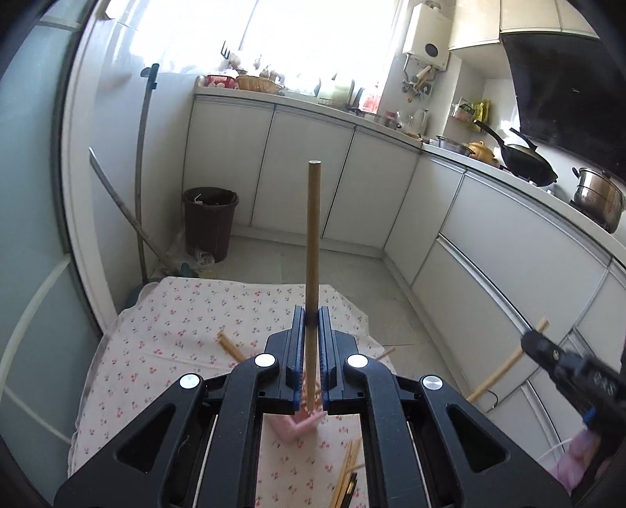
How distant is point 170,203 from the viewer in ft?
3.165

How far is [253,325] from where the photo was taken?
0.492 meters

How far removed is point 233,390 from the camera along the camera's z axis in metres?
0.061

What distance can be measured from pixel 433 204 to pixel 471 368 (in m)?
0.754

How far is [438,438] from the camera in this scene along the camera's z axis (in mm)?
43

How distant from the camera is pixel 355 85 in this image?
1278mm

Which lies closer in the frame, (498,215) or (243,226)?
(498,215)

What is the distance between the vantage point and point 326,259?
136.3 centimetres

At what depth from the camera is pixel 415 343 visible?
936mm

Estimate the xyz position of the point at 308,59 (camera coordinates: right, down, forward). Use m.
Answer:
(-0.035, -1.392, 1.297)

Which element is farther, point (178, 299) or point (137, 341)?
point (178, 299)

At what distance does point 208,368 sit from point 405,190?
4.211 ft

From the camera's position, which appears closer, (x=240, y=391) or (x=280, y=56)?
(x=240, y=391)

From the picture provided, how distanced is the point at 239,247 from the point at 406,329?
3.028 ft

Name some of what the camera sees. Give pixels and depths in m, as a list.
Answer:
- cloth-covered table (156, 313): 0.439 m
- pink holder (301, 424): 0.249 m

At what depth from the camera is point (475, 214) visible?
783mm

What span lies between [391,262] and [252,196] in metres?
0.886

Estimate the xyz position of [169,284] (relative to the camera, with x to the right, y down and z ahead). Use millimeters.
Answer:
(-359, 73, 524)
